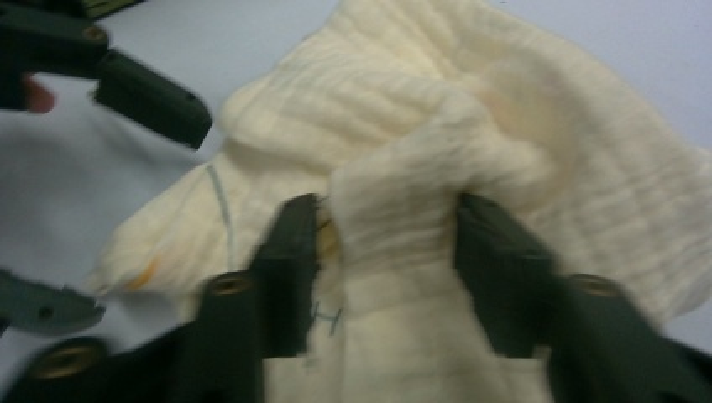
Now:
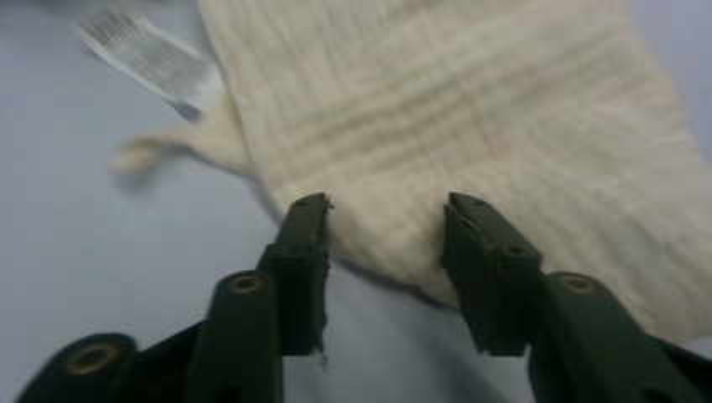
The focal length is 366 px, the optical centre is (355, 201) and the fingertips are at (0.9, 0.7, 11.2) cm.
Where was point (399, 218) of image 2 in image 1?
out of view
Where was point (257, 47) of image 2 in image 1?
[310, 354]
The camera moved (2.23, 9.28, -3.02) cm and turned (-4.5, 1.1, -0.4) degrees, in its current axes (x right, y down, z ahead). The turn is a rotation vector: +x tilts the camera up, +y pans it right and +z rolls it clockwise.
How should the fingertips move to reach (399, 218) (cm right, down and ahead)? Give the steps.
Match in image 1: out of view, so can't triangulate
Depth ≈ 10.7 cm
Right of the camera = (x - centre x) · depth / focal length = (399 - 355) · 10.7 / 366 = 1.3 cm
Down from the camera = (y - centre y) · depth / focal length = (218 - 201) · 10.7 / 366 = 0.5 cm
From the fingertips = (right, down, depth) - fingertips = (1.3, 0.5, 10.7) - (0.9, 0.7, 11.2) = (0.4, -0.2, -0.5) cm
Would the fingertips close on that exact spot? yes
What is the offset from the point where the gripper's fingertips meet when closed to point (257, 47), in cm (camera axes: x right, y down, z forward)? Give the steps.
Match in image 1: (310, 354)
Lens distortion: small
Without the rotation = (310, 354) rotated by (4.5, -1.1, 0.4) degrees = (303, 321)
Shift in y = 321 - 47 = 274 px
Pixels from centre = 321 - 201 = 120 px
Depth = (focal length · move down - pixels from centre · move ahead) / shift = (366 · 9.28 - 120 · (-3.02)) / 274 = (3396.48 - (-362.4)) / 274 = 3758.88 / 274 = 13.7 cm
Right of the camera = (x - centre x) · depth / focal length = (257 - 355) · 13.7 / 366 = -3.7 cm
Down from the camera = (y - centre y) · depth / focal length = (47 - 201) · 13.7 / 366 = -5.8 cm
From the fingertips = (right, down, depth) - fingertips = (-3.7, -5.8, 13.7) - (0.9, 0.7, 11.2) = (-4.6, -6.5, 2.5) cm
Would the fingertips close on that exact spot? no
